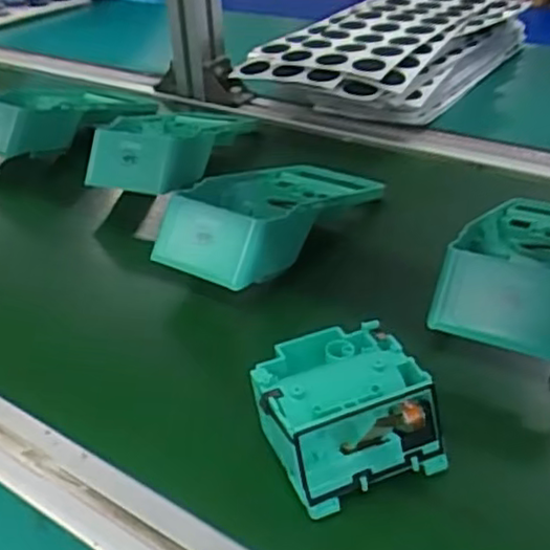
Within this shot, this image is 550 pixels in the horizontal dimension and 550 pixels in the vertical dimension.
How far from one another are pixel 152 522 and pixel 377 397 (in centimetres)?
11.7

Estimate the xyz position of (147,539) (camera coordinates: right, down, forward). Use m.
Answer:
(-0.056, 0.117, 0.314)

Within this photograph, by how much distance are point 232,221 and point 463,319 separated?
15.0cm

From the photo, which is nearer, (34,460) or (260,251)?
(34,460)

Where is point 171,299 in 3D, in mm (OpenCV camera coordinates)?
(-69, 16, 475)

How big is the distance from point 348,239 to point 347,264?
0.040m

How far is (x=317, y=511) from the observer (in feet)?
1.051

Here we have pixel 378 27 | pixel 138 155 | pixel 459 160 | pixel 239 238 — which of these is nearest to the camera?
pixel 239 238

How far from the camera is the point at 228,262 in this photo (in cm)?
44.3

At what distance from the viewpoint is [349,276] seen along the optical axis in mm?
486

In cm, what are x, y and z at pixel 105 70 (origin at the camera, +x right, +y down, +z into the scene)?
(-20.3, -24.5, 85.9)

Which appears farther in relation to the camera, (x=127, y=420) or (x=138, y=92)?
(x=138, y=92)

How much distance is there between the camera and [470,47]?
29.68 inches

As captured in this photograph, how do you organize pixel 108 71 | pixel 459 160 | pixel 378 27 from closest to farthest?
pixel 459 160 < pixel 378 27 < pixel 108 71

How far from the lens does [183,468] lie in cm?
46.4

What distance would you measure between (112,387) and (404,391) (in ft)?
0.769

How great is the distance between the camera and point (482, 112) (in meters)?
0.752

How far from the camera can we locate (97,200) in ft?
1.879

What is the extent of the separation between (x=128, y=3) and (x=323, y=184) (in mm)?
771

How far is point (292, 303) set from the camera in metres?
0.461

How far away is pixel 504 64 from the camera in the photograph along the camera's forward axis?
0.804m

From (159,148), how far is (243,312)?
0.590 ft
